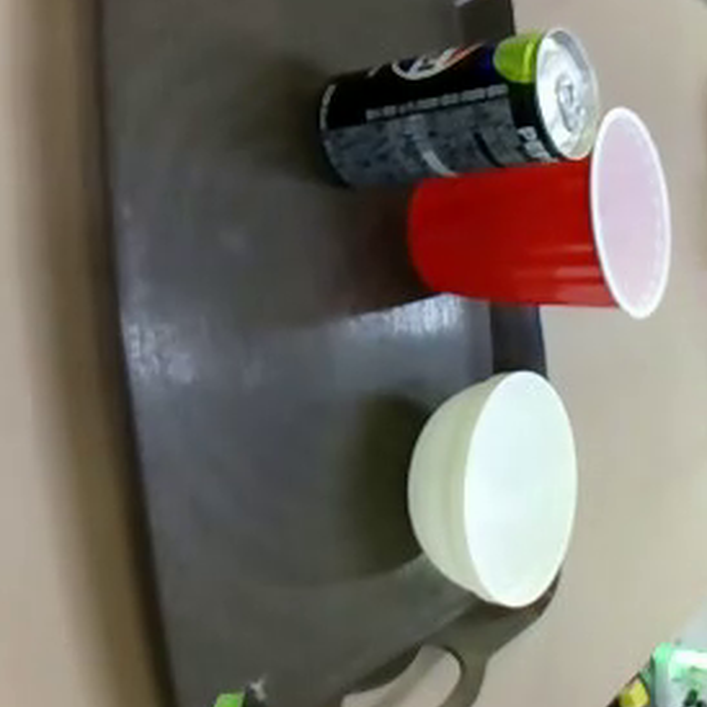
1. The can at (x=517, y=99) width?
~50 millimeters.
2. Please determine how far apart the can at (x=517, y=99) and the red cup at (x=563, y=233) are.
~73 millimeters.
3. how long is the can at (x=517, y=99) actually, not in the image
~120 millimeters.
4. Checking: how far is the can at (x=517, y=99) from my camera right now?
~349 millimeters.
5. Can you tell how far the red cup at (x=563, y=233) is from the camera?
~402 millimeters.
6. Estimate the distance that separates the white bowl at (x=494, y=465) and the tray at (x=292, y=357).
~103 millimeters.
